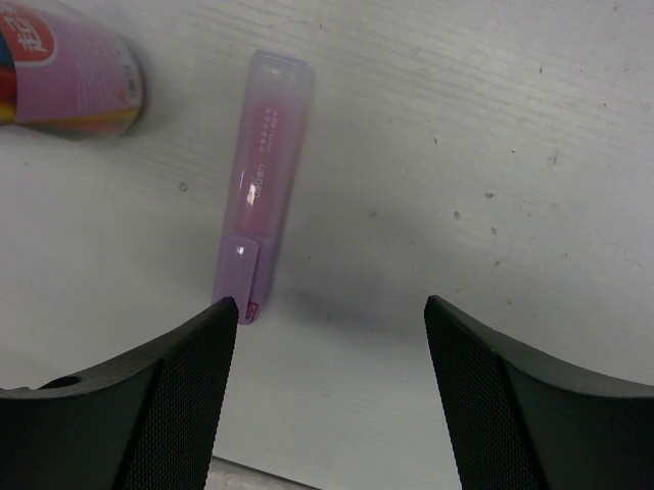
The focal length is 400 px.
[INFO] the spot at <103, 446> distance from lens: 6.5 cm
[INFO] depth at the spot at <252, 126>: 16.3 cm
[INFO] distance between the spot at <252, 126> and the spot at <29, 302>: 15.2 cm
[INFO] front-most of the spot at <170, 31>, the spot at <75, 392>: The spot at <75, 392>
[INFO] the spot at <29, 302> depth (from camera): 20.4 cm
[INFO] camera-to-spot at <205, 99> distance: 16.8 cm
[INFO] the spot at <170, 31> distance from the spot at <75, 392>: 14.9 cm
